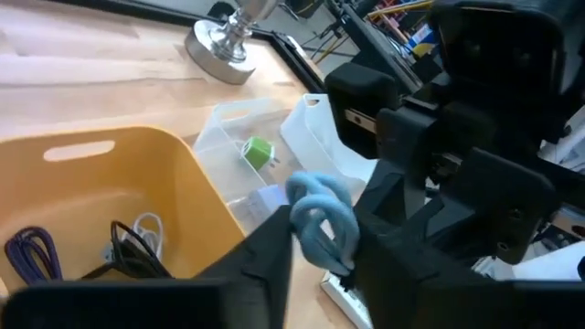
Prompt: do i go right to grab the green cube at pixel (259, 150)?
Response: No.

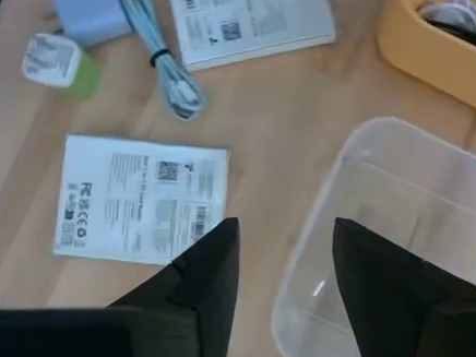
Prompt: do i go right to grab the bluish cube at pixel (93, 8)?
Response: No.

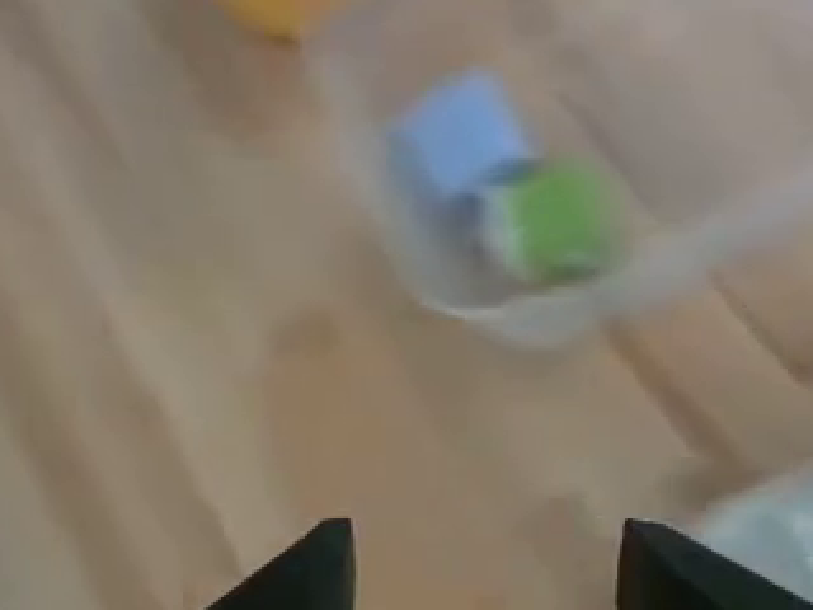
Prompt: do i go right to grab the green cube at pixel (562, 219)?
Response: Yes.

